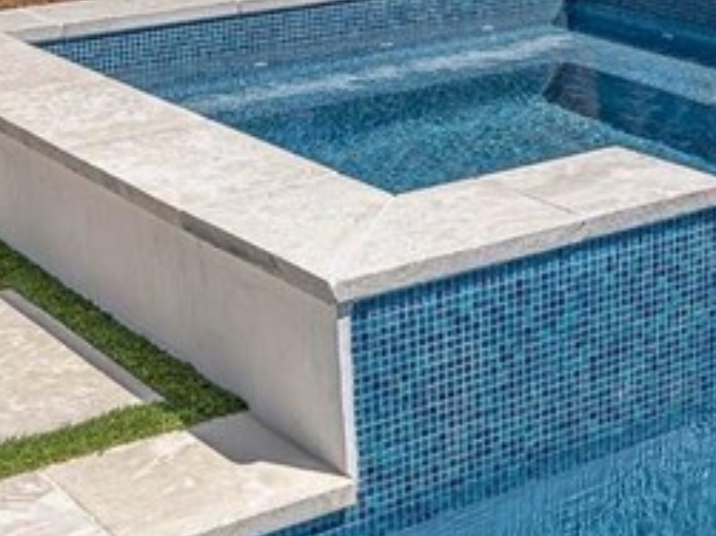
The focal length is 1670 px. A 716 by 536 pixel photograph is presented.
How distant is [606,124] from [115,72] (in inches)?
88.3

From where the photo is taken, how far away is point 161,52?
7.91m

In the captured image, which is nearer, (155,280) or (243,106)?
(155,280)

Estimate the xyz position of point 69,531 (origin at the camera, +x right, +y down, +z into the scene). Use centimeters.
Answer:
(-65, 59, 393)

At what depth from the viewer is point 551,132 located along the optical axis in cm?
728

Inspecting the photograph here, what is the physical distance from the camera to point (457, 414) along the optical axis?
171 inches

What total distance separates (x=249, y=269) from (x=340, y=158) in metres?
2.70

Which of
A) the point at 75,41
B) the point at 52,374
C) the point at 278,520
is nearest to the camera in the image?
the point at 278,520

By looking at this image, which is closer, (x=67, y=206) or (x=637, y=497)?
(x=637, y=497)

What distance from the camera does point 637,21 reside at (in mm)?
8741

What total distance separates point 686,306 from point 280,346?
3.80 ft

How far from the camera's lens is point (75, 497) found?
4095mm

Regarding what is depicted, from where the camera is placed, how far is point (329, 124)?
7.52m

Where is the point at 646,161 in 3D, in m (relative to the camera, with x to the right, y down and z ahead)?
(0.84, -0.31, 4.80)

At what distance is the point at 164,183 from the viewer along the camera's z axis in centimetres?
481

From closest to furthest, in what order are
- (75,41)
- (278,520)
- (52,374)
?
(278,520) < (52,374) < (75,41)

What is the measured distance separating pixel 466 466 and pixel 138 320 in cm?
121

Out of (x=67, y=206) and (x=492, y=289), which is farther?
(x=67, y=206)

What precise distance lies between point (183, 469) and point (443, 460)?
658mm

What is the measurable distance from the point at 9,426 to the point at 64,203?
1.05 m

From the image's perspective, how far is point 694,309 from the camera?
4.66 metres

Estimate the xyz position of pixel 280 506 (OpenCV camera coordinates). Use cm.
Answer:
(-18, 56, 406)

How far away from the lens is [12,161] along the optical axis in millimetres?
5687
